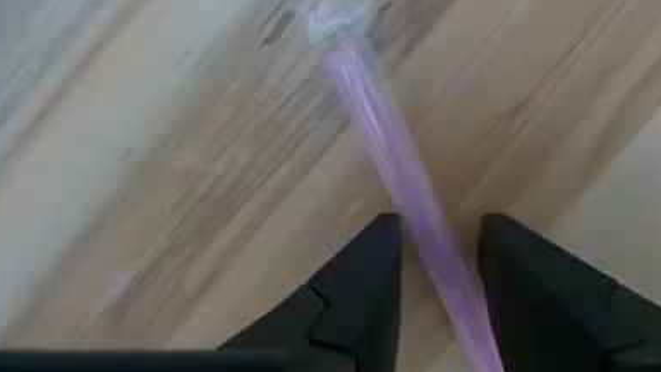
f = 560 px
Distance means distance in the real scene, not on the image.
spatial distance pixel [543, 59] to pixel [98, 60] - 9.0 cm
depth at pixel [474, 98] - 10.6 cm
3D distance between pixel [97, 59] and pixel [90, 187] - 2.7 cm
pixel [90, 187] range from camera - 12.2 cm
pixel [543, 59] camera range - 10.2 cm
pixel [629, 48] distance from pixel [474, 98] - 3.1 cm
